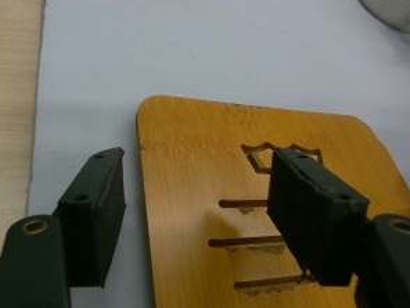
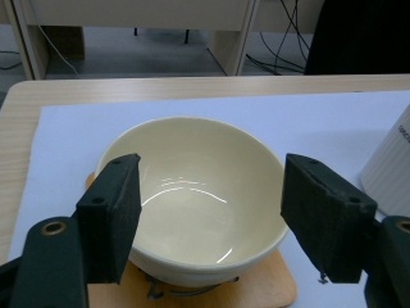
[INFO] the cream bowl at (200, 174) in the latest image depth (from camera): 0.230 m.
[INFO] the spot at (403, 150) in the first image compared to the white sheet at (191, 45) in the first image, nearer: The white sheet at (191, 45) in the first image.
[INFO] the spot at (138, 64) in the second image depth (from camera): 1.878 m.
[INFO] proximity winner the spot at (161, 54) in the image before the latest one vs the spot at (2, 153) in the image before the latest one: The spot at (2, 153) in the image before the latest one.
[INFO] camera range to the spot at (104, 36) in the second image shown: 2.136 m.
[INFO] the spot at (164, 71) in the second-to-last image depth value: 0.165 m.
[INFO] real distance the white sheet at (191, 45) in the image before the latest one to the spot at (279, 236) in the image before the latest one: 0.124 m.
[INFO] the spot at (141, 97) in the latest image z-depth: 0.388 m.
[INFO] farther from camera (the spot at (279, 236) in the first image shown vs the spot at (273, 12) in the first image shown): The spot at (273, 12) in the first image shown.
